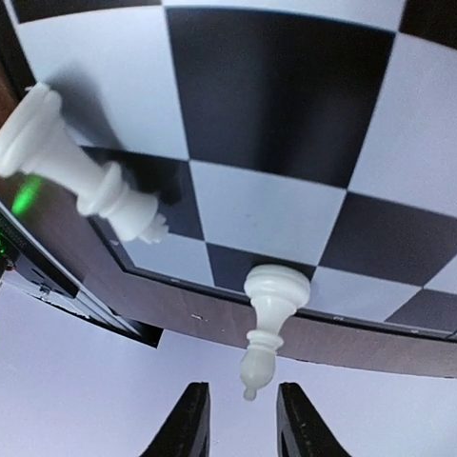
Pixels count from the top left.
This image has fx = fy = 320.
Operator here: in the gripper camera, should I jog up or down to aim at the white chessman at (x=33, y=143)? up
Does reaching the white chessman at (x=33, y=143) mean moving the hand left or right? left
What's the camera depth reading for the white chessman at (x=33, y=143), in inches? 2.1
